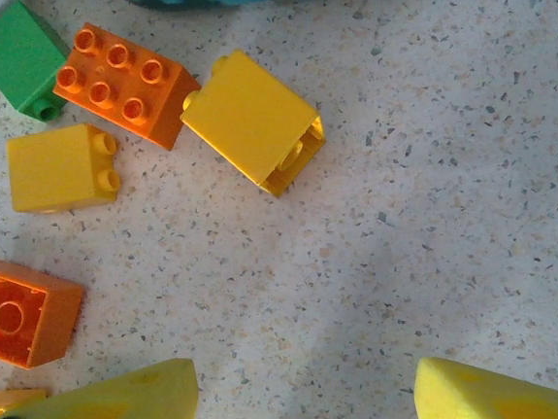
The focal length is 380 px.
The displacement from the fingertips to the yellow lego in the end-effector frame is 0.02 m left, 0.05 m up and 0.06 m forward.
